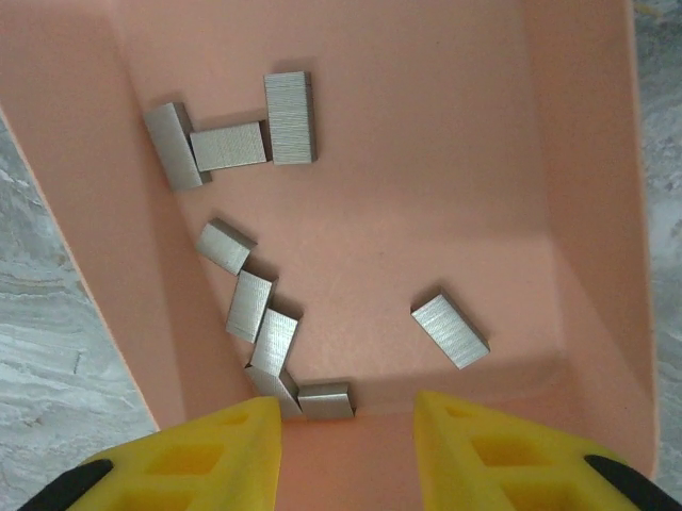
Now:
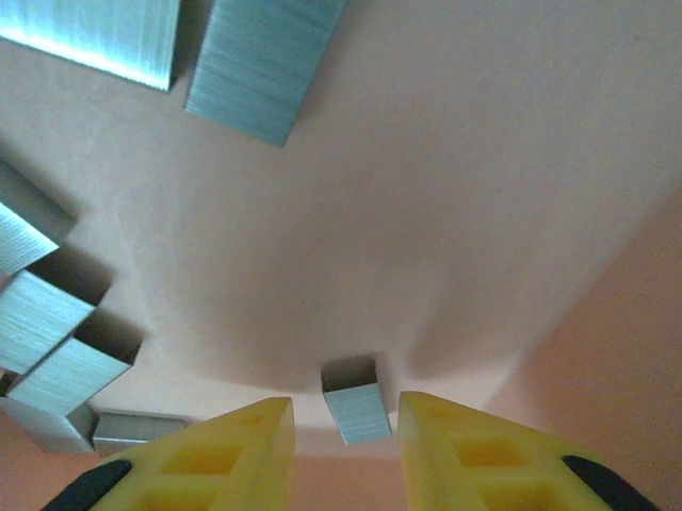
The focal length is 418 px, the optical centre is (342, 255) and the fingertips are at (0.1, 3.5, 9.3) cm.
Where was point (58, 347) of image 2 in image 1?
[263, 317]
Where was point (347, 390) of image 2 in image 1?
[426, 304]
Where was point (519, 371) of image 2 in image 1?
[556, 247]
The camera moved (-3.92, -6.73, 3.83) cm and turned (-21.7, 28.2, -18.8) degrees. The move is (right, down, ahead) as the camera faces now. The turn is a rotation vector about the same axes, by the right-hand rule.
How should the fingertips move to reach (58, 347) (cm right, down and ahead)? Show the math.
Same point in image 1: (263, 317)
Lens distortion: small
Without the rotation = (263, 317) rotated by (21.7, -28.2, 18.8) degrees = (7, 70)
Shift in y = 70 − 347 = -277 px
Pixels from centre = 70 − 255 = -185 px
Depth = (focal length × move down − pixels from centre × move ahead) / shift = (418 × (-6.73) − (-185) × 3.83) / (-277) = (-2813.14 − (-708.55)) / (-277) = -2104.59 / (-277) = 7.6 cm
Right of the camera = (x − centre x) × depth / focal length = (58 − 342) × 7.6 / 418 = -5.2 cm
Down from the camera = (y − centre y) × depth / focal length = (347 − 255) × 7.6 / 418 = 1.7 cm
From the fingertips = (right, down, depth) − fingertips = (-5.2, 1.7, 7.6) − (0.1, 3.5, 9.3) = (-5.3, -1.8, -1.7) cm
If I closed now, would that point be between the fingertips? no
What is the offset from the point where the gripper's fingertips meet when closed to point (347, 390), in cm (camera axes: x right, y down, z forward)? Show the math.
Same point in image 1: (426, 304)
Lens distortion: small
Without the rotation = (426, 304) rotated by (21.7, -28.2, 18.8) degrees = (222, 132)
Shift in y = 132 − 390 = -258 px
Pixels from centre = 132 − 255 = -123 px
Depth = (focal length × move down − pixels from centre × move ahead) / shift = (418 × (-6.73) − (-123) × 3.83) / (-258) = (-2813.14 − (-471.09)) / (-258) = -2342.05 / (-258) = 9.1 cm
Right of the camera = (x − centre x) × depth / focal length = (347 − 342) × 9.1 / 418 = 0.1 cm
Down from the camera = (y − centre y) × depth / focal length = (390 − 255) × 9.1 / 418 = 2.9 cm
From the fingertips = (right, down, depth) − fingertips = (0.1, 2.9, 9.1) − (0.1, 3.5, 9.3) = (0.0, -0.6, -0.2) cm
If I closed now, would that point be between the fingertips? yes
